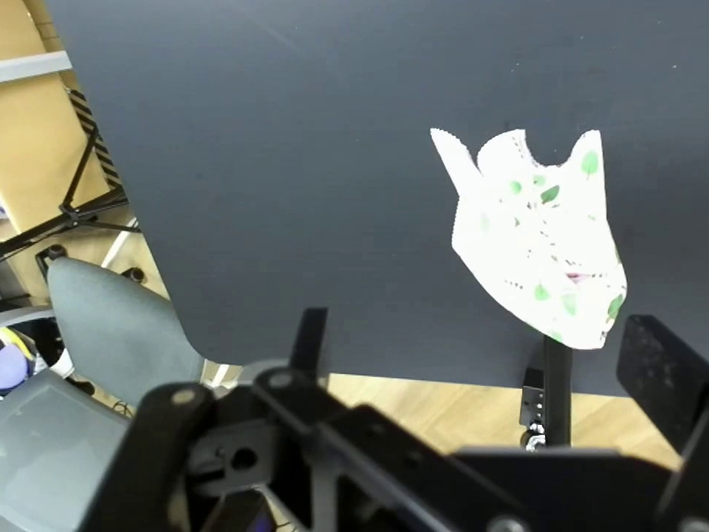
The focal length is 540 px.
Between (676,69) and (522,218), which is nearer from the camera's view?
(522,218)

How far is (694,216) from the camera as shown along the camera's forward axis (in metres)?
0.51

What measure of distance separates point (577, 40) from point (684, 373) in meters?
0.44

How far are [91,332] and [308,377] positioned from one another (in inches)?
65.21

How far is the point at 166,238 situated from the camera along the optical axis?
0.82 meters

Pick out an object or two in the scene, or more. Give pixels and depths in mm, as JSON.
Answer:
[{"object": "black jointed metal stand", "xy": [557, 391], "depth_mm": 599}]

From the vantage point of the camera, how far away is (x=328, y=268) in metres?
0.72

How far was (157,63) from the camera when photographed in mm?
676

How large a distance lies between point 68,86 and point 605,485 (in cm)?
164.9

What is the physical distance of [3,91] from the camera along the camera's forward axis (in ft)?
4.21

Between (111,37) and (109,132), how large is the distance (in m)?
0.13

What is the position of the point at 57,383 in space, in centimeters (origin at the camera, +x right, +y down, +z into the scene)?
(-90.4, 36.0, 169.2)

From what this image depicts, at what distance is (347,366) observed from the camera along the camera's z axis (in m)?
0.80

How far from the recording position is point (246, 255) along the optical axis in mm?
770

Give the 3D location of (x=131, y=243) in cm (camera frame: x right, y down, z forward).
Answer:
(-74.0, -7.5, 183.5)

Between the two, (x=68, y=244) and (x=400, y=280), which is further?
(x=68, y=244)

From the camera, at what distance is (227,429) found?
0.11 m

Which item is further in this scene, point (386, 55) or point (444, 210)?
point (444, 210)
